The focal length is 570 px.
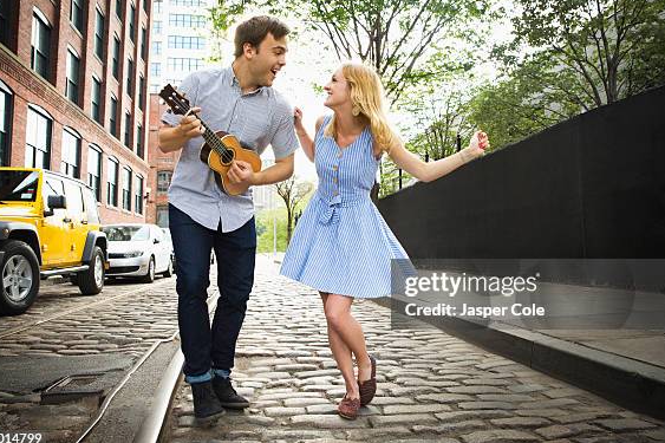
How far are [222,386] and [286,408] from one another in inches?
14.9

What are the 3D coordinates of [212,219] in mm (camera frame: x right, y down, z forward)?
(-643, -13, 3040)

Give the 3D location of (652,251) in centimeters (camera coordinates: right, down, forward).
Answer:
(365, 34, 657)

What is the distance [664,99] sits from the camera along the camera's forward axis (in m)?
6.20

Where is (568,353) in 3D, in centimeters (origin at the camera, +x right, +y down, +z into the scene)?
(159, 89, 387)

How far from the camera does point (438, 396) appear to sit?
3528 millimetres

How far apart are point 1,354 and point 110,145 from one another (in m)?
25.0

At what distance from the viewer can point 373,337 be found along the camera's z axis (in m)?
5.80

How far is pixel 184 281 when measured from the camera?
3013mm

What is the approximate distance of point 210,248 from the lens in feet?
10.3

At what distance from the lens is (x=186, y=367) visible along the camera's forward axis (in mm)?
3010

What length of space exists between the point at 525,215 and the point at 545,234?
617 millimetres

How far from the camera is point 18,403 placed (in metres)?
3.19

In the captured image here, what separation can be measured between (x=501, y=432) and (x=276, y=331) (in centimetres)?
359

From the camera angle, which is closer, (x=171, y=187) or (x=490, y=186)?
(x=171, y=187)

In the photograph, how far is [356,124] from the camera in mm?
3243

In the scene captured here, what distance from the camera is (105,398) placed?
310 cm

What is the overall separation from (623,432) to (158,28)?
74.2m

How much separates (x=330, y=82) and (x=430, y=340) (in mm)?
3281

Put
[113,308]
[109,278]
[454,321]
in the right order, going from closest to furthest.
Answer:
[454,321]
[113,308]
[109,278]

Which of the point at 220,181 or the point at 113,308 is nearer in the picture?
the point at 220,181

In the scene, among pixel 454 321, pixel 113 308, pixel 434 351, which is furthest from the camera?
pixel 113 308

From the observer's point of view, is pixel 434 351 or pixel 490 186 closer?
pixel 434 351
